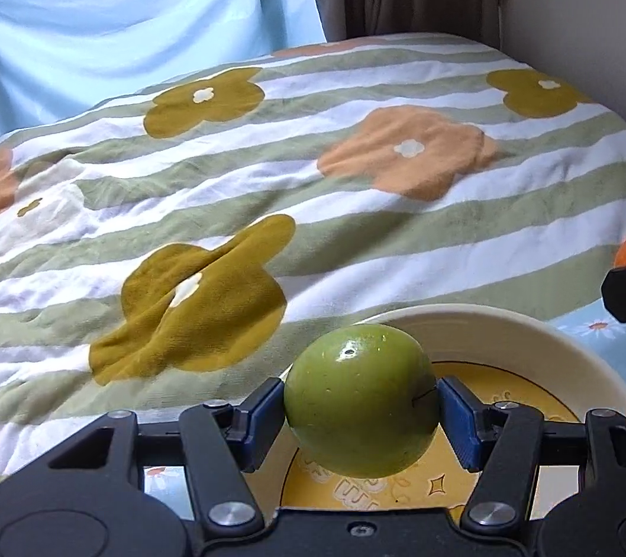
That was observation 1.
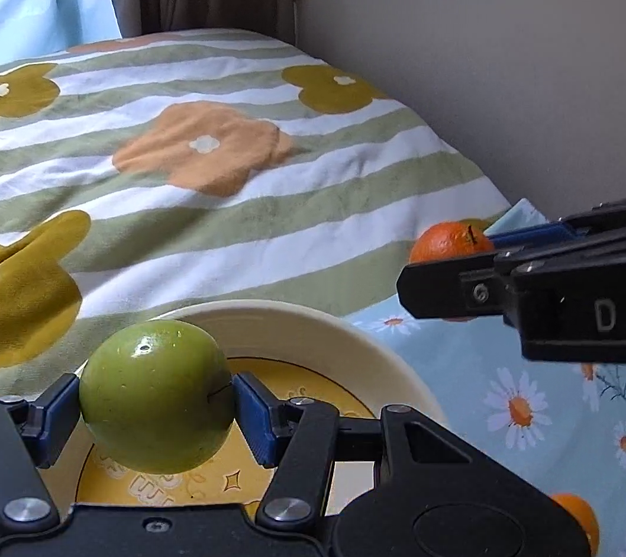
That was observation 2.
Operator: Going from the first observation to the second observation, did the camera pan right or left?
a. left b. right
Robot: b
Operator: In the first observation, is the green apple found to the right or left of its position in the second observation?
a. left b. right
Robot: b
